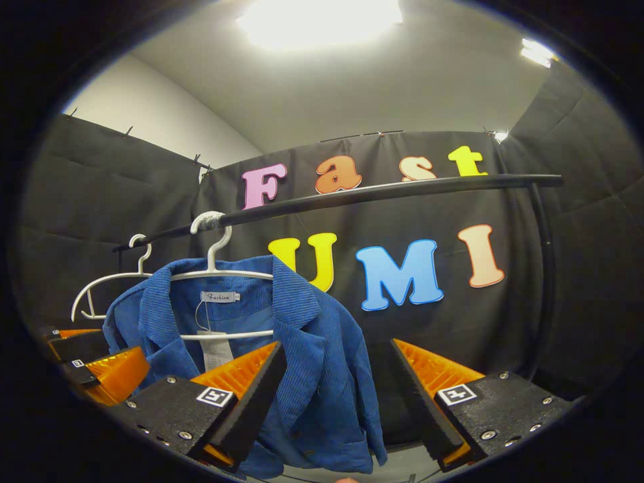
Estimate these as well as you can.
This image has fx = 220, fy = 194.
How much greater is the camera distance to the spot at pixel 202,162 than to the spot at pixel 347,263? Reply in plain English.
It's 413 mm deeper.
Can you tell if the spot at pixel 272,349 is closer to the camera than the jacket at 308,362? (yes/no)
yes
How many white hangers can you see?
Two hangers.
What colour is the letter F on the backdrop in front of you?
The letter F is pink.
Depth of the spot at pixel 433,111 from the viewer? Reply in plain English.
It's 2056 mm away.
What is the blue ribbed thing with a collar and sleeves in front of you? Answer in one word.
Jacket
